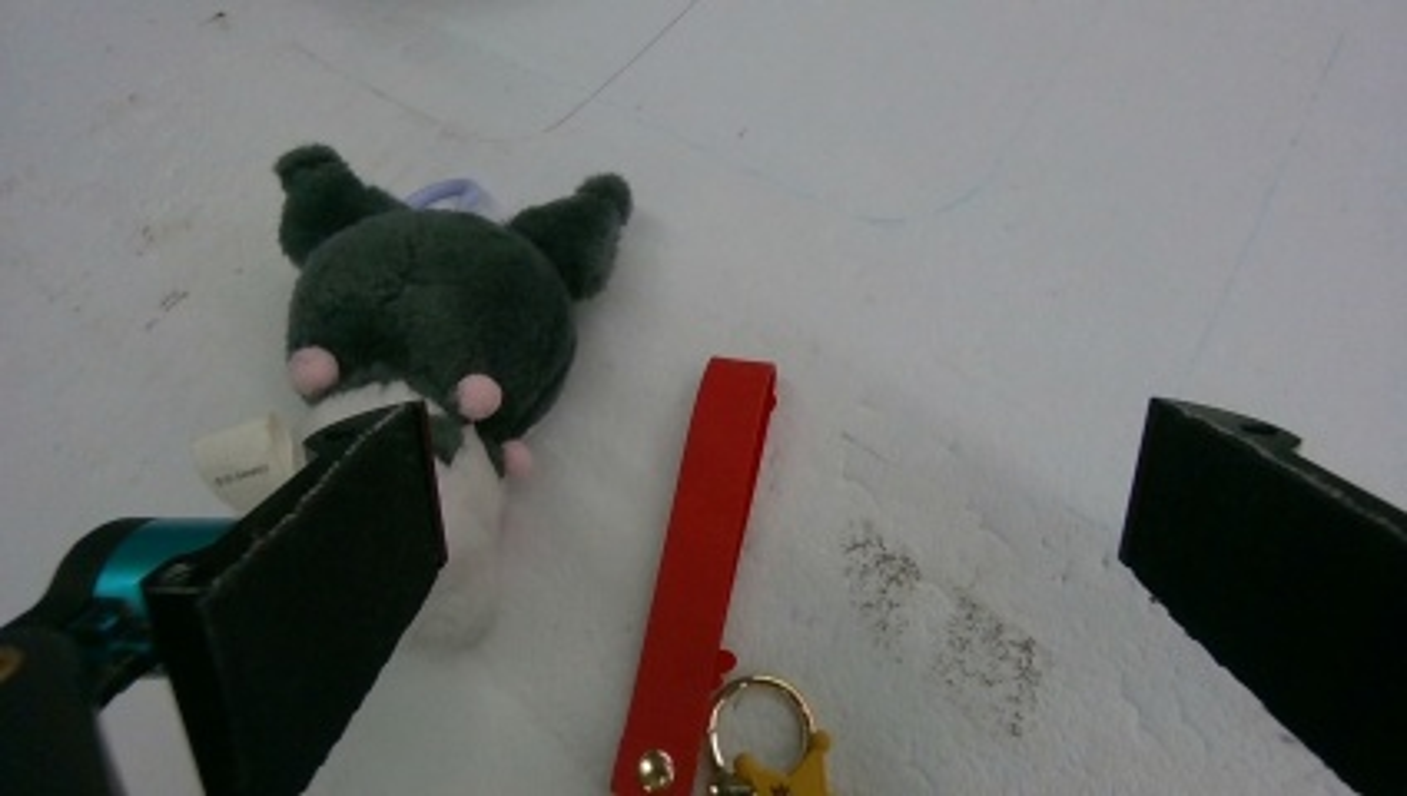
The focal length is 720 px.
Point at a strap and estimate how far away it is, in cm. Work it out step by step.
Position in the image: (675, 674)
Opposite edges: (657, 571), (732, 588)
Size in pixels = sqrt((732 - 657)^2 + (588 - 571)^2) = 77 px
Physical size: about 1.7 cm
Depth = focal length * physical size / size in pixels = 720 * 1.7 / 77 = 15.9 cm
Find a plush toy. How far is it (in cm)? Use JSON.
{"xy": [436, 290], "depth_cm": 15.4}
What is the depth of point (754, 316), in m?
0.20
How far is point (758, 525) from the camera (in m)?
0.18
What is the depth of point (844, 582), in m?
0.17
